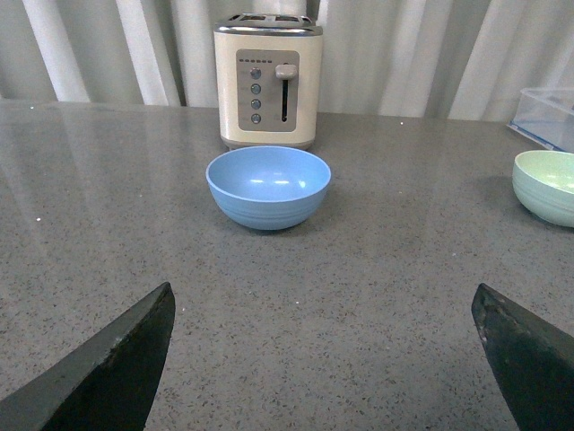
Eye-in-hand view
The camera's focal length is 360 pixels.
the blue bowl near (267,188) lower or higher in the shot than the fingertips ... higher
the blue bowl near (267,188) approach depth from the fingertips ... 33 cm
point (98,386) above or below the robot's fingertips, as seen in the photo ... below
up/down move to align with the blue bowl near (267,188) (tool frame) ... 12 cm down
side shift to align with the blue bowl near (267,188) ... 3 cm left
